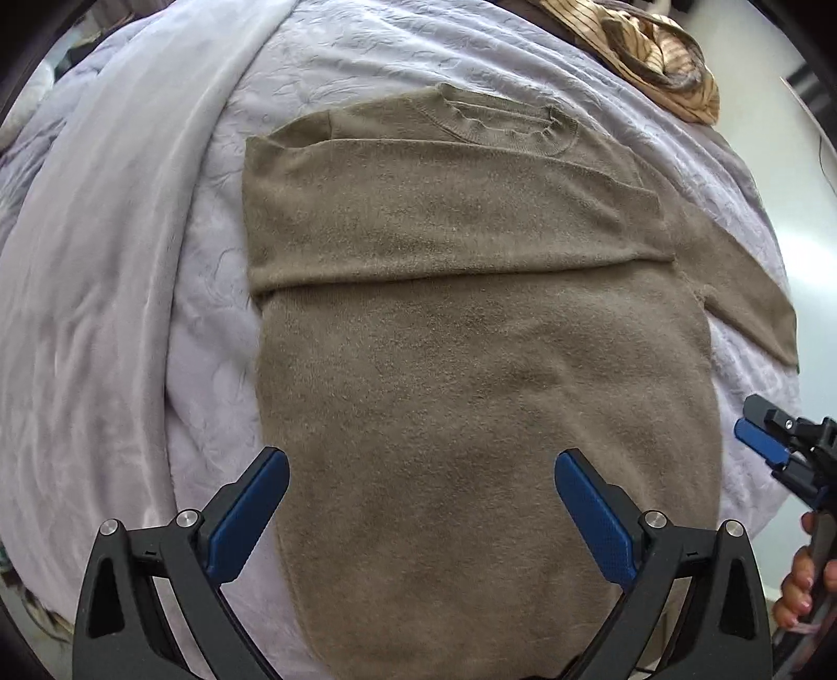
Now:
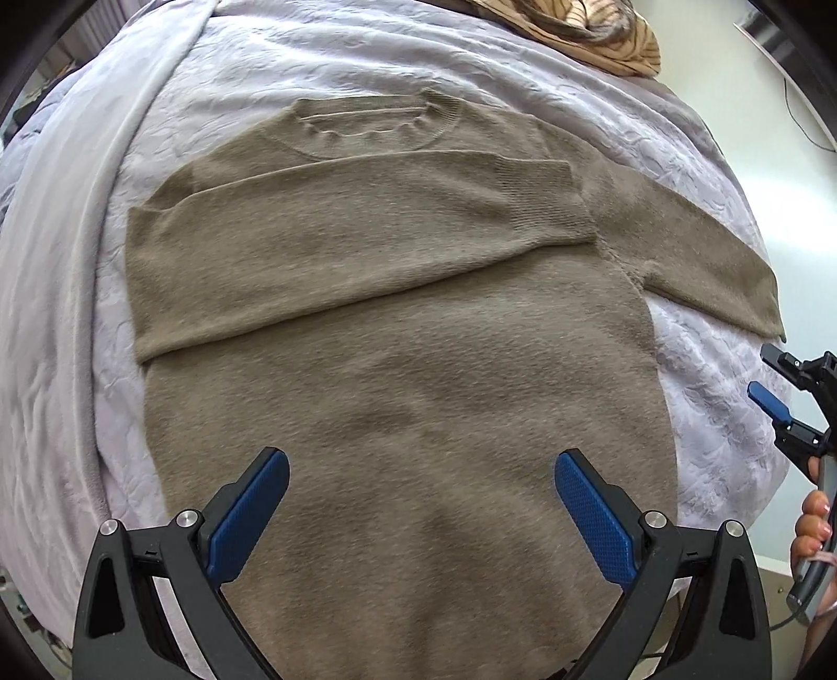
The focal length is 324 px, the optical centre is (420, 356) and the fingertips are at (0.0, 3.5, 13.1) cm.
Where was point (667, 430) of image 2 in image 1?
[717, 422]
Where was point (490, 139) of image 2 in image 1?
[601, 162]
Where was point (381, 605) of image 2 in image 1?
[512, 560]
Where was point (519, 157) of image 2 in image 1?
[623, 182]
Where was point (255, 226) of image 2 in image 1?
[411, 185]
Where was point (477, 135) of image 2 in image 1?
[591, 156]
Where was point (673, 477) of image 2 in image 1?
[719, 461]
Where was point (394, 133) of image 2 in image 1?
[529, 137]
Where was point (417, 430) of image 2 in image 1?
[560, 390]
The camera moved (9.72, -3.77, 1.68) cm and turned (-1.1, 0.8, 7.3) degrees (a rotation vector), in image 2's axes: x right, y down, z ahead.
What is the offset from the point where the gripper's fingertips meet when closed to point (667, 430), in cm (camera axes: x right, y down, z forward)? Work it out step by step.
Same point in image 1: (717, 422)
Lens distortion: too large to triangulate
Depth ≈ 20.6 cm
Right of the camera ≈ 20.5 cm
Down from the camera ≈ 6.2 cm
From the fingertips = (right, down, depth) − fingertips = (20.5, 6.2, 20.6) − (0.0, 3.5, 13.1) = (20.5, 2.7, 7.5) cm
Is that point where the fingertips would close? no
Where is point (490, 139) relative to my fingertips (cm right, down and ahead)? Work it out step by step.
Same point in image 1: (601, 162)
Lens distortion: too large to triangulate
Depth ≈ 23.9 cm
Right of the camera ≈ 6.3 cm
Down from the camera ≈ -19.4 cm
From the fingertips = (right, down, depth) − fingertips = (6.3, -19.4, 23.9) − (0.0, 3.5, 13.1) = (6.3, -22.9, 10.8) cm
Is that point where the fingertips would close? no
